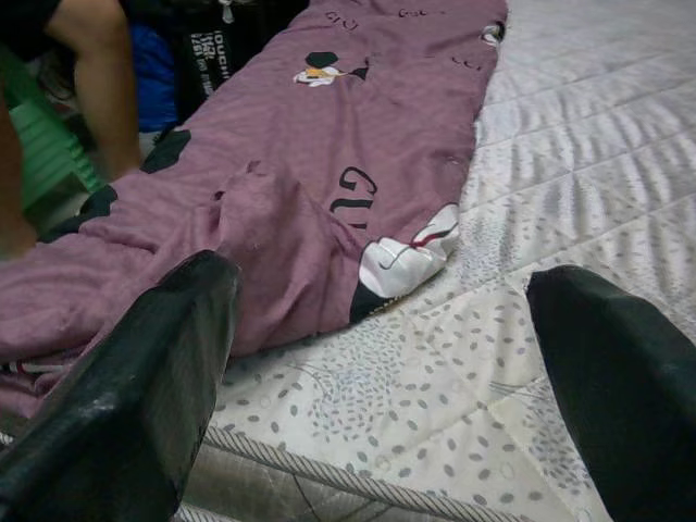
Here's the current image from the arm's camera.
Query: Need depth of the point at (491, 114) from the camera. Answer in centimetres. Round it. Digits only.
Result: 64
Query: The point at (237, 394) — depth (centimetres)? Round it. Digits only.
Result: 33
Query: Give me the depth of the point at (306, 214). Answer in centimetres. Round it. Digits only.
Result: 36
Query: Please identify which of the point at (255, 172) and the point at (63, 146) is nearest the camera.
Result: point at (255, 172)
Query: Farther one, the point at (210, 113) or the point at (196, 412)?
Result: point at (210, 113)
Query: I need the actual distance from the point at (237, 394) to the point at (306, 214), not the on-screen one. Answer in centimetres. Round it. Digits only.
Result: 15
